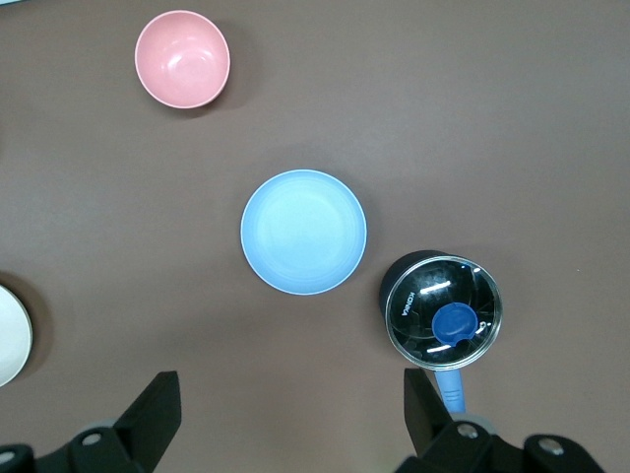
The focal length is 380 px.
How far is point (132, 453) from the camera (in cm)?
11.2
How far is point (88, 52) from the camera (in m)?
0.60
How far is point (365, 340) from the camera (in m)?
0.65
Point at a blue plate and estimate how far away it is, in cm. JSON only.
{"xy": [302, 232], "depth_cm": 62.6}
